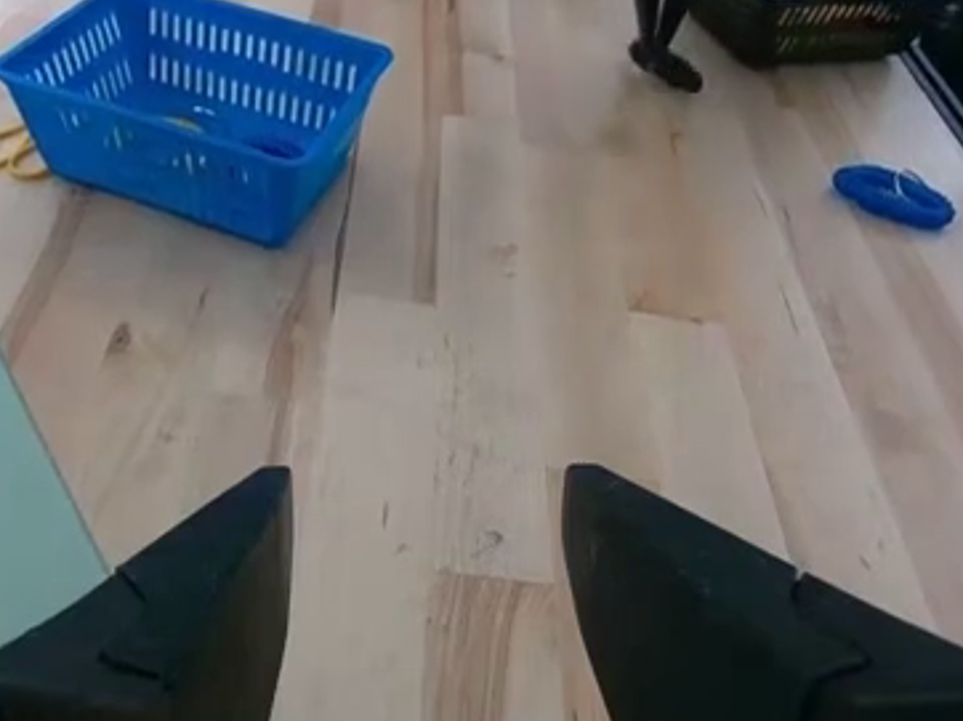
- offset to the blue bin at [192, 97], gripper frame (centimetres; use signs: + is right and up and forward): [-9.8, 2.4, 37.5]
